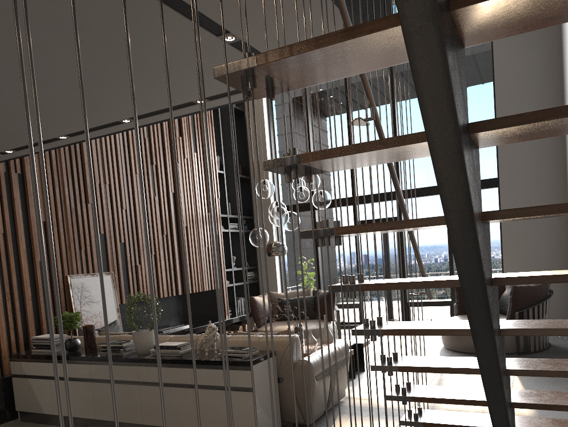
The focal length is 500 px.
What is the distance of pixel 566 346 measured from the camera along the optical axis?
6.42 m

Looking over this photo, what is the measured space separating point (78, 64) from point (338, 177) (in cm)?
139

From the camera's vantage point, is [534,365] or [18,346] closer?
[534,365]

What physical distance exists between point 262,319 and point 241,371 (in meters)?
4.16

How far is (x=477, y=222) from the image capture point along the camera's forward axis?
1429 millimetres

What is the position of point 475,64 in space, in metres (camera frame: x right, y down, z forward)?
(3.25, -2.47, 8.97)

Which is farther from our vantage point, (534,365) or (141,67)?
(141,67)

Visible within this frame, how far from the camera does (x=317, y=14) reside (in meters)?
2.68

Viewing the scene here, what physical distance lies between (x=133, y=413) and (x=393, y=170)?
314 cm

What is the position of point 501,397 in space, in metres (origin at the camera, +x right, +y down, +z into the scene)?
(0.92, 0.77, 2.01)

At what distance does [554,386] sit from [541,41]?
576 cm

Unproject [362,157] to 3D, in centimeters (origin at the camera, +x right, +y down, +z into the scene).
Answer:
(24, -17, 158)

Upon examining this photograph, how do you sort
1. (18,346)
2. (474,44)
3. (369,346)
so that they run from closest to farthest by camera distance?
(474,44) < (18,346) < (369,346)

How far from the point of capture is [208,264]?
340 inches

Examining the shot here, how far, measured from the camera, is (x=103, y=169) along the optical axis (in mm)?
6806

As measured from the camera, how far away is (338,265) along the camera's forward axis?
991cm

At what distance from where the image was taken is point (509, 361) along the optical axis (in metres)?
2.29

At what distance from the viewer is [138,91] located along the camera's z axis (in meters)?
3.55

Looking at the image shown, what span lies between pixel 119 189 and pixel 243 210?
3852mm

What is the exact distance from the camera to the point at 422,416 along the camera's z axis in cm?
285

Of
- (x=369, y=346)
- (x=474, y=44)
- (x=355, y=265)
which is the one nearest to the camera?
(x=474, y=44)

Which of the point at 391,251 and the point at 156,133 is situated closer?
the point at 156,133

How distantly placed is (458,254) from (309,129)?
891 centimetres
